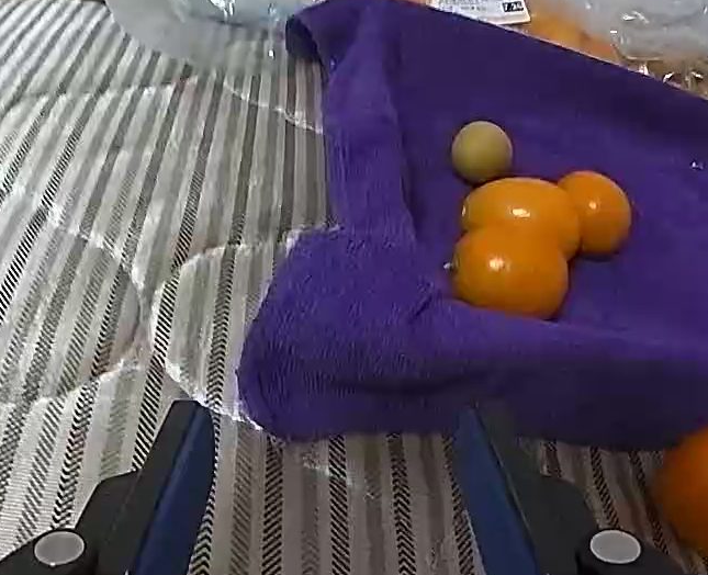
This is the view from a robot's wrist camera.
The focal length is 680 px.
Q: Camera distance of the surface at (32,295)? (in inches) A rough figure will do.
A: Estimated at 7 inches.
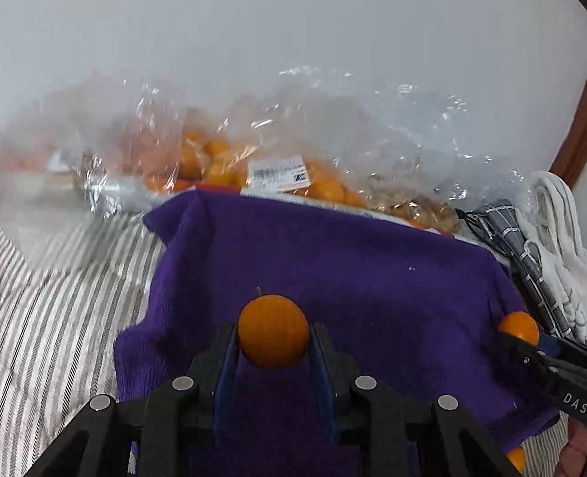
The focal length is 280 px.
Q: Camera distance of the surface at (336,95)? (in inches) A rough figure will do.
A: Estimated at 11 inches.
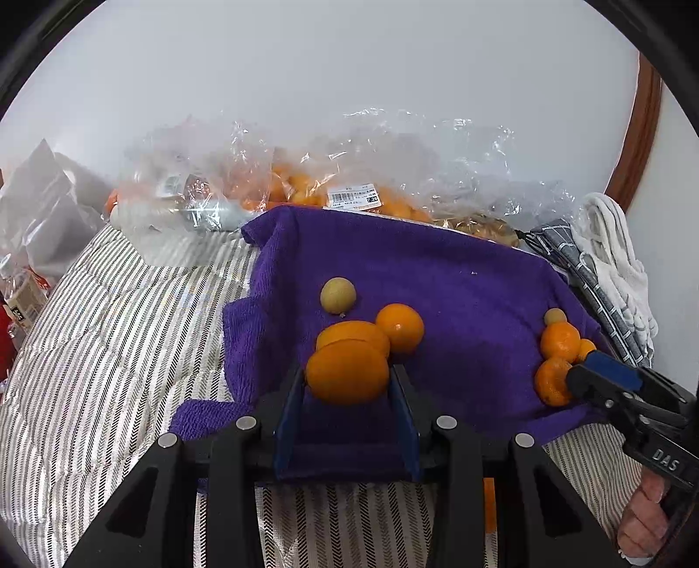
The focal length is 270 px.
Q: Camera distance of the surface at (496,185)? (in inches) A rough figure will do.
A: Estimated at 11 inches.
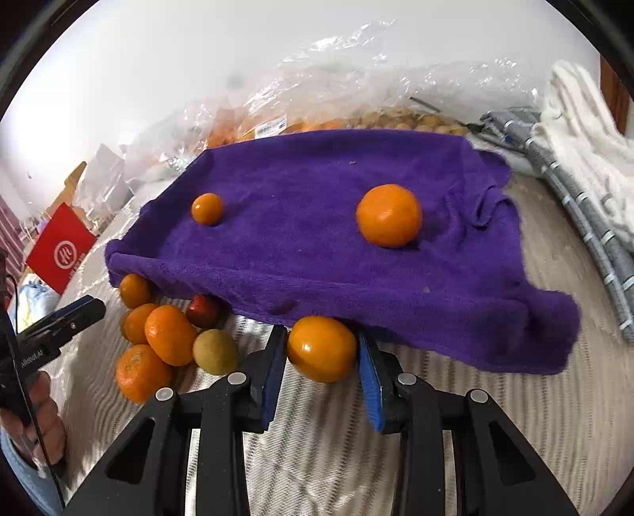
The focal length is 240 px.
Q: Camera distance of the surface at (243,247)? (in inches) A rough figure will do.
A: Estimated at 7 inches.
